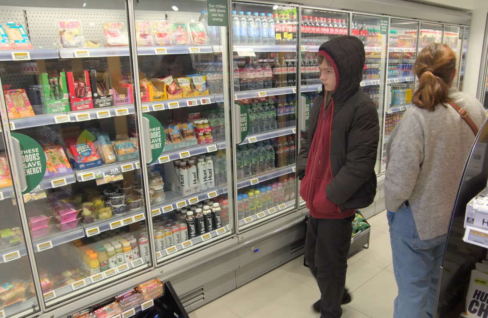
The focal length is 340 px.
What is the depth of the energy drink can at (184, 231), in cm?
283.4
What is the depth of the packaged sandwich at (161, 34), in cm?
252.7
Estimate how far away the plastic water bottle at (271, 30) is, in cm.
321.9
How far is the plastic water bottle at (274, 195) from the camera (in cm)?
354.5
